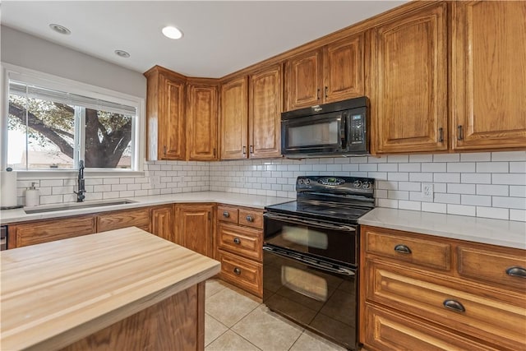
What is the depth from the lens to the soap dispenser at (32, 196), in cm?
194.8
